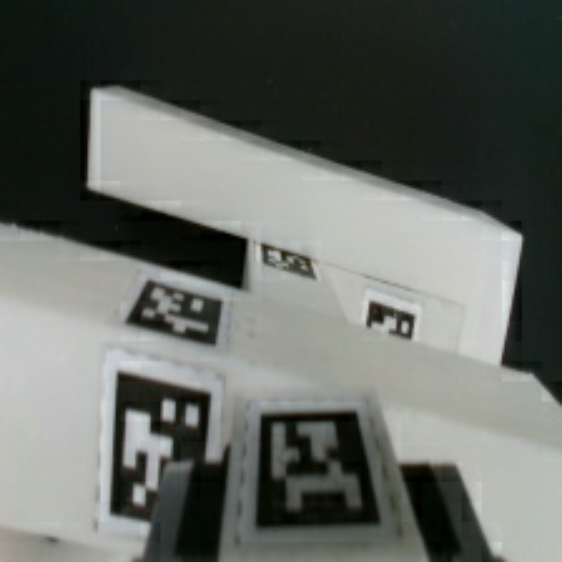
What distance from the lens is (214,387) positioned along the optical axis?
0.087 m

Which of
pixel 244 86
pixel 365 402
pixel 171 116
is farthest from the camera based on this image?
pixel 244 86

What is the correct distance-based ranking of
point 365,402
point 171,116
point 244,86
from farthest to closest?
point 244,86 > point 171,116 > point 365,402

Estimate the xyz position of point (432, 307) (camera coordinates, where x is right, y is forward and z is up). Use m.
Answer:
(0.060, 0.162, -0.007)

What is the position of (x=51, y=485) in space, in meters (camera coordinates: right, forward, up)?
(-0.051, 0.087, -0.026)

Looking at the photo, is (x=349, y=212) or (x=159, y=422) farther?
(x=349, y=212)

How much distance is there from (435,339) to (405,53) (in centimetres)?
7.1

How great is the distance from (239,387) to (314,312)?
0.034m

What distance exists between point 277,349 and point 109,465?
0.131 feet

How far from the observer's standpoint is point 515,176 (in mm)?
187

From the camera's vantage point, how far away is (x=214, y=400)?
8.7cm

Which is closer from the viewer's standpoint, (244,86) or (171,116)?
(171,116)

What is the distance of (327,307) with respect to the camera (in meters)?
0.130

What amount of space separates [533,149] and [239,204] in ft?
0.457

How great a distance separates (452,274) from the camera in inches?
6.33

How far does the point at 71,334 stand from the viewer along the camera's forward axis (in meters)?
0.083

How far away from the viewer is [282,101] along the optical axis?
173 millimetres

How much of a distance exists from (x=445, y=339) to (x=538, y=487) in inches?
2.69

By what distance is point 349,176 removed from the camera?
154 millimetres

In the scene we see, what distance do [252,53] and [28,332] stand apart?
113mm

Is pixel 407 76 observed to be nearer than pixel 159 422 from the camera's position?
No

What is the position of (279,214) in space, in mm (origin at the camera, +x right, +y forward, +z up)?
(-2, 152, 13)

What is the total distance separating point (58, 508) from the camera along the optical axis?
0.088 m
